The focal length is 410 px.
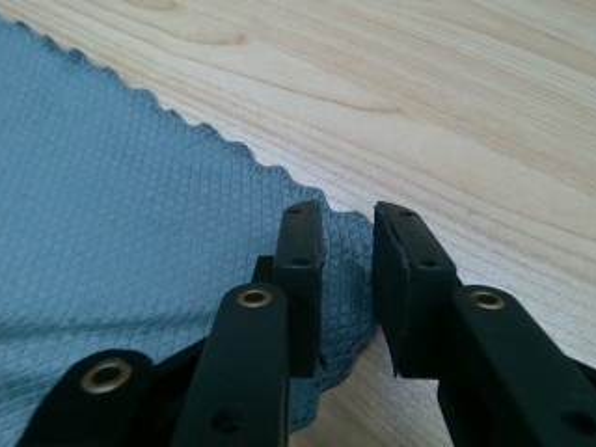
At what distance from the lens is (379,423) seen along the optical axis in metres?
0.097

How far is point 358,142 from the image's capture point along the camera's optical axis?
133 mm

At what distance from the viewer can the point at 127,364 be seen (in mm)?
61

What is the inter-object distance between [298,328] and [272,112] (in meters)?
0.086

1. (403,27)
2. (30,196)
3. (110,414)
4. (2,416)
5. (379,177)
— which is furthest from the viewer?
(403,27)

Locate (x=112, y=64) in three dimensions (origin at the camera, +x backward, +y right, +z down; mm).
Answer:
(-147, -66, -57)

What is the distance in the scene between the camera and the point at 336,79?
0.477ft

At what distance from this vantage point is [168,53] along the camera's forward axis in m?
0.150

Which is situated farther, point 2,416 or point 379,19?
point 379,19

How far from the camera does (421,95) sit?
0.143 m

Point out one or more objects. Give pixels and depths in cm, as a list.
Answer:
- cloth (88, 203): 10.5 cm

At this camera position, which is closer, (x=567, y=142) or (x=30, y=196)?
(x=30, y=196)

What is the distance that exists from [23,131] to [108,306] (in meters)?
0.063

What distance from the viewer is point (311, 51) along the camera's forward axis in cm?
15.1

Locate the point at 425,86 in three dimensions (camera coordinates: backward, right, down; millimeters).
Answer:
(-145, 46, -50)

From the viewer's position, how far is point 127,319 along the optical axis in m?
0.093

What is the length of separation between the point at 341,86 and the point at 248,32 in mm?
44

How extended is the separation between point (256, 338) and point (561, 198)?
0.373ft
